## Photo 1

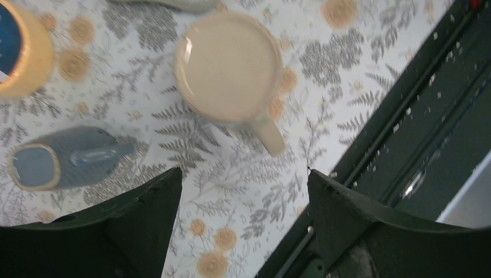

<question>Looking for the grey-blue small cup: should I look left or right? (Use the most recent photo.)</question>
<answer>left</answer>
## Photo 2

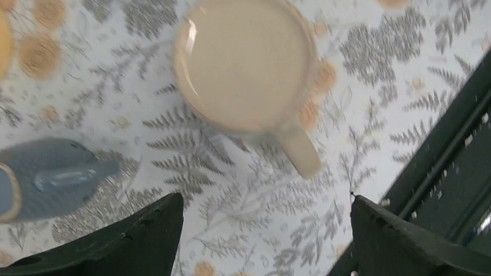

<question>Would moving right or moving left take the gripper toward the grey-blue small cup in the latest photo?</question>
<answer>left</answer>
